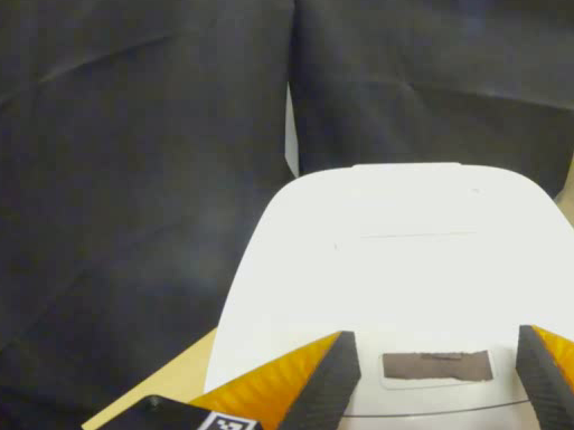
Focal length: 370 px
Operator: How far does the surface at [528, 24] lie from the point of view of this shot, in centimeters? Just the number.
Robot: 39.7
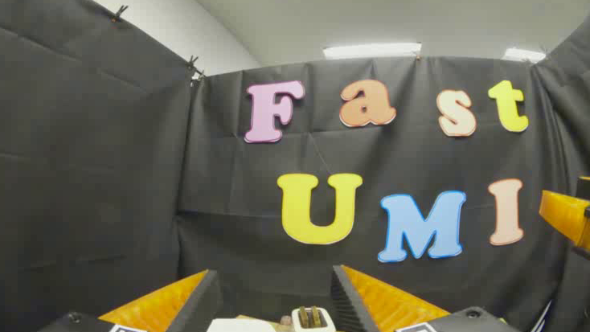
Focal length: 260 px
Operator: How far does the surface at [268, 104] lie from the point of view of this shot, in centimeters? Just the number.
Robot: 135.1
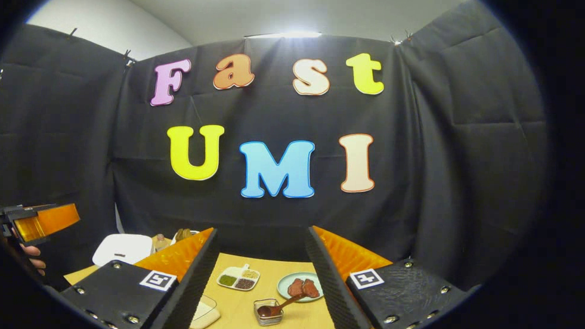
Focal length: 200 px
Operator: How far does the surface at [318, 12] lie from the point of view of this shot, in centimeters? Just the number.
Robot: 154.0
